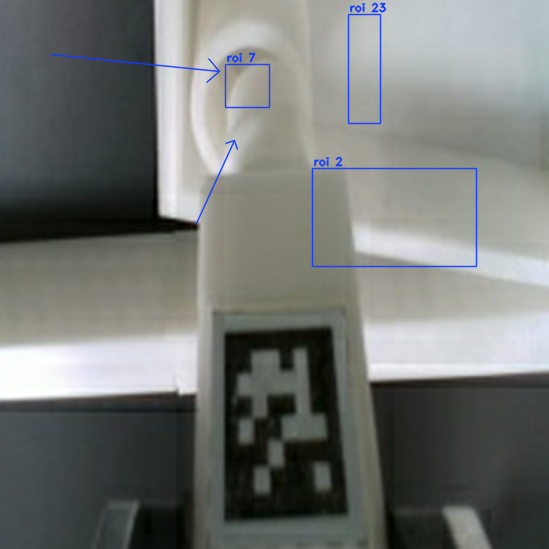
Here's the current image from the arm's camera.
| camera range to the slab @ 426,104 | 16 centimetres |
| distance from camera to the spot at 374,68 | 16 centimetres |
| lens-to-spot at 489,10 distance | 15 centimetres |
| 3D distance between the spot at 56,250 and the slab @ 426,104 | 14 centimetres |
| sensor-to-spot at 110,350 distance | 17 centimetres |
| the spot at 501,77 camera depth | 16 centimetres |
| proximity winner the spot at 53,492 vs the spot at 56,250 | the spot at 56,250 |
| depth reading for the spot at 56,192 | 18 centimetres |
